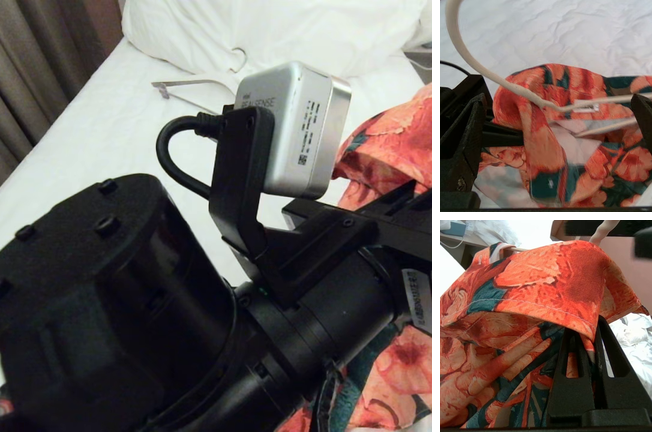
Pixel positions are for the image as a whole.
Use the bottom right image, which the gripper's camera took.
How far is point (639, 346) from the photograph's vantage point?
1.043 meters

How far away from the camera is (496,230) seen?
1.533 meters

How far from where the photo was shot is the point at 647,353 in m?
1.033

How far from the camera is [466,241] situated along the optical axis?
1485 millimetres

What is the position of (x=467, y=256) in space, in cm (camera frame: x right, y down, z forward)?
(-64.2, -57.8, 166.9)

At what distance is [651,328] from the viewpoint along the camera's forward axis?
1375mm

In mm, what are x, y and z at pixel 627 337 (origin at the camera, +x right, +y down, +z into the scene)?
(459, 66, 1030)

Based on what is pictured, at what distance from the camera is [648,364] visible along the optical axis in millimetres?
964

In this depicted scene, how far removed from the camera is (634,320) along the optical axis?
3.993 feet

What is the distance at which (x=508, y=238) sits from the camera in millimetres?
1477

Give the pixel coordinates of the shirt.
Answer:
(533, 290)
